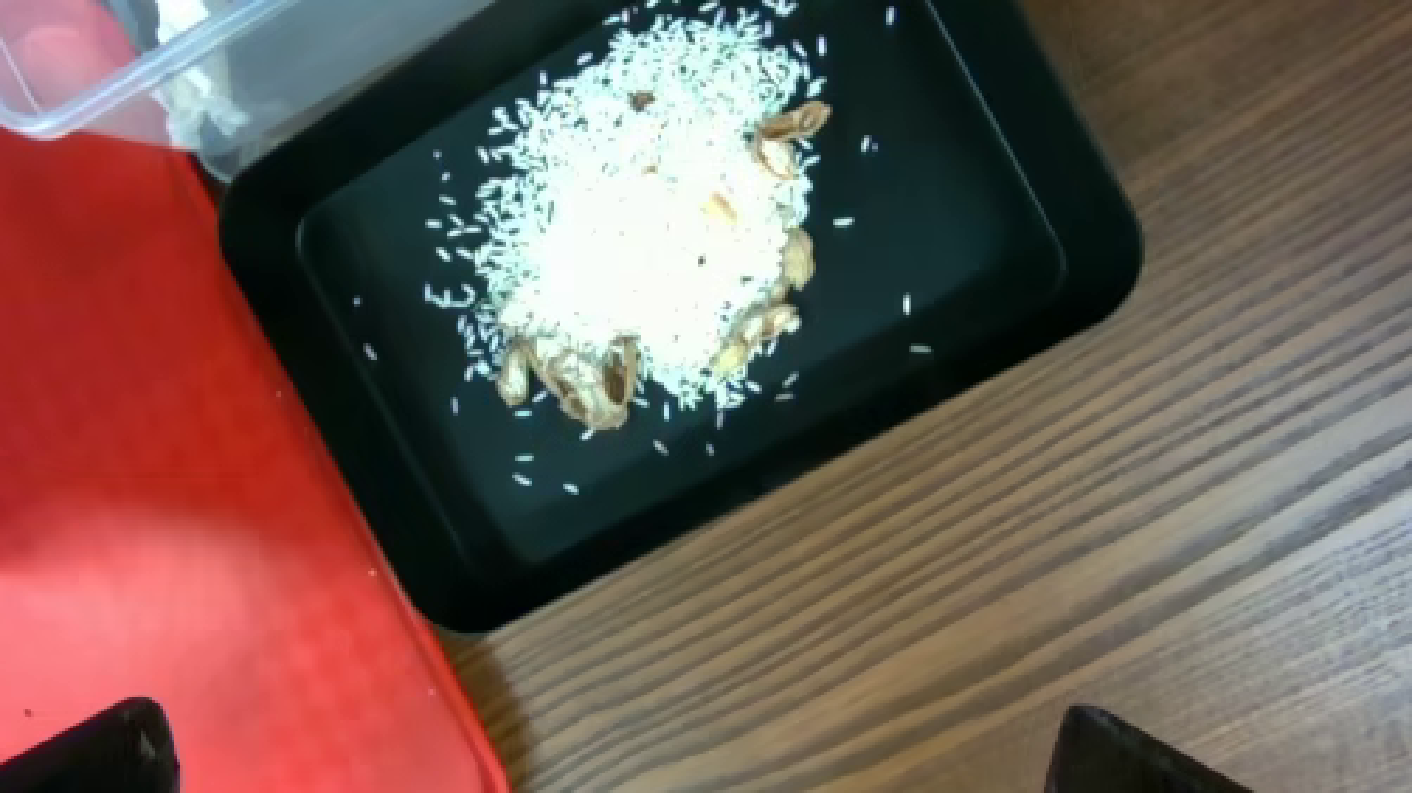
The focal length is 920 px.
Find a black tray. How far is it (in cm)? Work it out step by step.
Position in the image: (985, 201)
Edge pixels: (313, 414), (1024, 32)
Size in the image = sqrt((1024 - 313)^2 + (414 - 32)^2) = 807 px
Actual size ≈ 27.3 cm
Distance from the camera = focal length * actual size / size in the image = 920 * 27.3 / 807 = 31.1 cm
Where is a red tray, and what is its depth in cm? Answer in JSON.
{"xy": [40, 524], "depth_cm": 39.1}
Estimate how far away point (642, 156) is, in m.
0.333
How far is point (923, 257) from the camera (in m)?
0.323
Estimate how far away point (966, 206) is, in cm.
31.9
